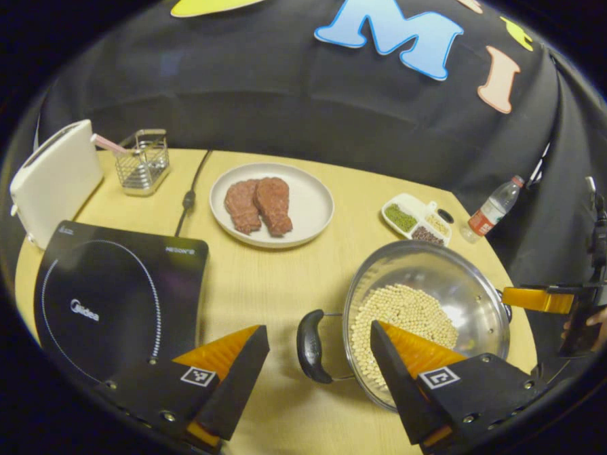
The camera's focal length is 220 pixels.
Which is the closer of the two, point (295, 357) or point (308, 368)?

Point (308, 368)

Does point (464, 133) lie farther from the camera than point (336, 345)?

Yes

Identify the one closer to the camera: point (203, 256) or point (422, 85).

Point (203, 256)

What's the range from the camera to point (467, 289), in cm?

27.0cm

